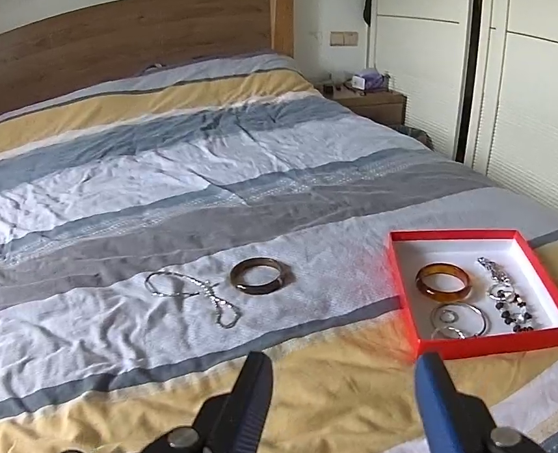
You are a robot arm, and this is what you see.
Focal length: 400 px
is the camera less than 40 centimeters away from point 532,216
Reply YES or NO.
NO

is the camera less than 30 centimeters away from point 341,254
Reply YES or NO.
NO

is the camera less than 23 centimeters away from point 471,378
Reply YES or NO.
NO

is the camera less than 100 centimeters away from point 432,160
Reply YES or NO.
YES

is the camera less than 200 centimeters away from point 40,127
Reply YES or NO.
YES

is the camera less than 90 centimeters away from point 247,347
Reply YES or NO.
YES

